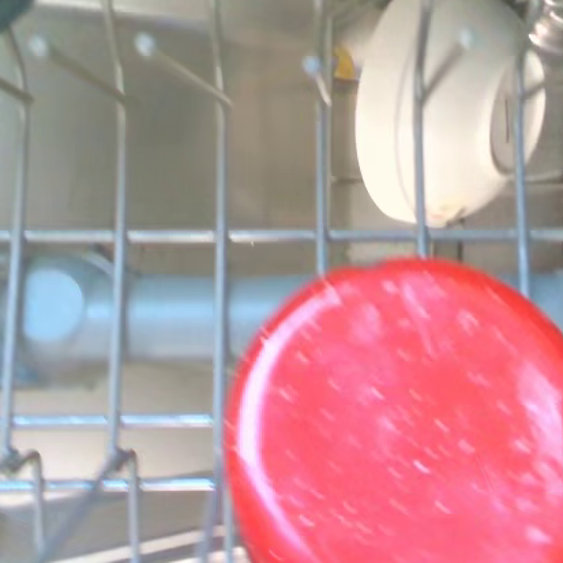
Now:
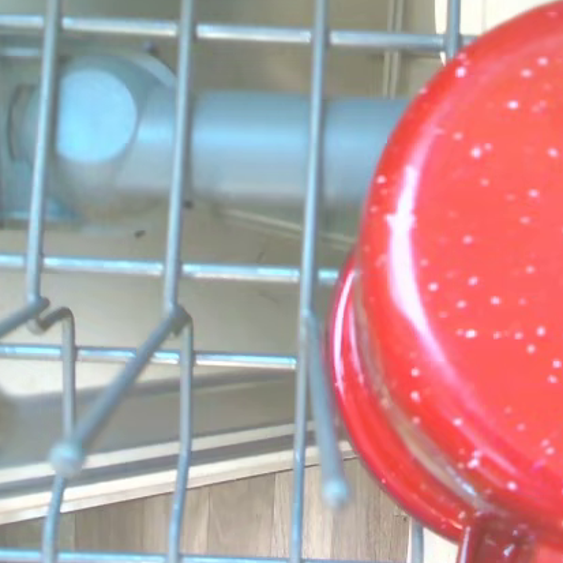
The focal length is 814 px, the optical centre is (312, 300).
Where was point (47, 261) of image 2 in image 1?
[16, 419]
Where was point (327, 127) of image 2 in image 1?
[231, 302]
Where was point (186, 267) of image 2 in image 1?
[124, 418]
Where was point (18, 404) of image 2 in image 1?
[8, 514]
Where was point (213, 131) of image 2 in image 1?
[145, 310]
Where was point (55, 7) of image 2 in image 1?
[19, 225]
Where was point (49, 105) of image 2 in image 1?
[16, 300]
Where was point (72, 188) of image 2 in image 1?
[36, 359]
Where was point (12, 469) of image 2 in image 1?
out of view
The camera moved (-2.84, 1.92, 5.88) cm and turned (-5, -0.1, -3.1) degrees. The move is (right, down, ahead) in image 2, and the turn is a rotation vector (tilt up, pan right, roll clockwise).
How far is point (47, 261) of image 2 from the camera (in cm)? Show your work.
In image 1: (16, 419)
Lens distortion: small
With the camera's turn undone = (16, 419) rotated by (5, 0.1, 3.1) degrees = (16, 331)
Shift in y = 331 - 261 = 70 px
Pixels from centre = 331 - 300 = 31 px
Depth = (focal length · move down - pixels from centre · move ahead) / shift = (814 · 1.92 - 31 · 5.88) / 70 = (1562.88 - 182.28) / 70 = 1380.6 / 70 = 19.7 cm
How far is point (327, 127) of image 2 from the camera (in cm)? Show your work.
In image 1: (231, 302)
Lens distortion: small
With the camera's turn undone = (231, 302) rotated by (5, 0.1, 3.1) degrees = (234, 226)
Shift in y = 226 - 127 = 99 px
Pixels from centre = 226 - 300 = -74 px
Depth = (focal length · move down - pixels from centre · move ahead) / shift = (814 · 1.92 - (-74) · 5.88) / 99 = (1562.88 - (-435.12)) / 99 = 1998 / 99 = 20.2 cm
